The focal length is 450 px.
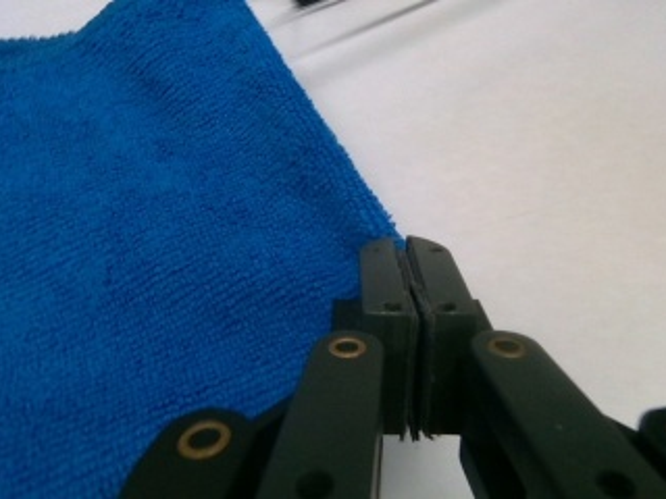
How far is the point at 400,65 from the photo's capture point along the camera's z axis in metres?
0.19

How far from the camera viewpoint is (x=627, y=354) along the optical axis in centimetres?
13.8

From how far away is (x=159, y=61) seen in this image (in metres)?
0.16

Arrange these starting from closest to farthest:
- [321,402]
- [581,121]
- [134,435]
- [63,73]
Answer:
[321,402]
[134,435]
[63,73]
[581,121]

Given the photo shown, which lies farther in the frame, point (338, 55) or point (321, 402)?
point (338, 55)

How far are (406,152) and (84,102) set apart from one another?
11.1 cm

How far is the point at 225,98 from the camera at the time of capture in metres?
0.15

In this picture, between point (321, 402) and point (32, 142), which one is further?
point (32, 142)

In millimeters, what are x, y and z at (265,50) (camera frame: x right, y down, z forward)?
(-24, -71, 161)

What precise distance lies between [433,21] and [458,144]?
0.07 meters

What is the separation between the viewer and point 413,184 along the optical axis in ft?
0.53

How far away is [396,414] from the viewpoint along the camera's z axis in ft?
0.26

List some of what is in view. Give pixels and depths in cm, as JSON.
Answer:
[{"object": "blue cloth", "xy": [121, 258], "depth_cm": 11.5}]

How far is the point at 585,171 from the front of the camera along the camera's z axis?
0.560 ft

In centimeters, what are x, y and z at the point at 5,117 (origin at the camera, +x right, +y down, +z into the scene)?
(-10.4, -4.2, 14.7)

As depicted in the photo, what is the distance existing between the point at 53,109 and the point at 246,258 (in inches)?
3.62

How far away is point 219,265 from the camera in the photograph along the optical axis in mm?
113

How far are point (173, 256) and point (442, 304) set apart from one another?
6.9 cm
